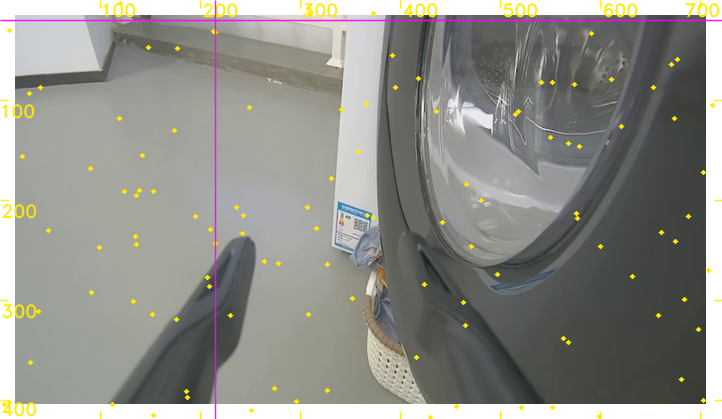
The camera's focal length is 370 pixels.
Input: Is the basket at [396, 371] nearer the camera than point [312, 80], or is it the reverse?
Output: The basket at [396, 371].
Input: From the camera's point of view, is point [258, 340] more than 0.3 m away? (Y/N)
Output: Y.
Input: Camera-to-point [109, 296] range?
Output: 0.605 m.
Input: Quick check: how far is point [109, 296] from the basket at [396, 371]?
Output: 0.480 m.
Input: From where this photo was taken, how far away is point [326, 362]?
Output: 0.568 m.
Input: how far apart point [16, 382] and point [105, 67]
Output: 1.274 m.
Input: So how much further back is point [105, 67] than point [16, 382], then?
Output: 0.858 m.
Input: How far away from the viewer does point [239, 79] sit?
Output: 1.403 m.
